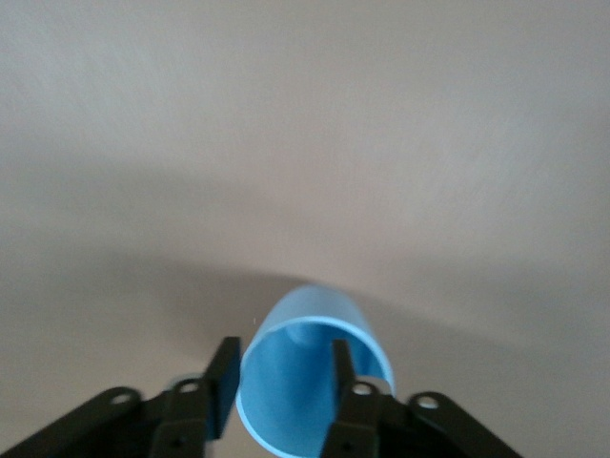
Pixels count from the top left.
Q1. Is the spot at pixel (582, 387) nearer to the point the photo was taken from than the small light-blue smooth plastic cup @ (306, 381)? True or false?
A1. False

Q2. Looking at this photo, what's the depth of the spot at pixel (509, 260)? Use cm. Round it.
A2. 27

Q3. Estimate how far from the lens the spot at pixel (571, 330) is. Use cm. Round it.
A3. 28

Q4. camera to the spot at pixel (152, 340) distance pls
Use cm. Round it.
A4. 28

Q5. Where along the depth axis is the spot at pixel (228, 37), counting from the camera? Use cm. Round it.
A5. 25

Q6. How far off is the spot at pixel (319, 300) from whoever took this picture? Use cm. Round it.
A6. 23

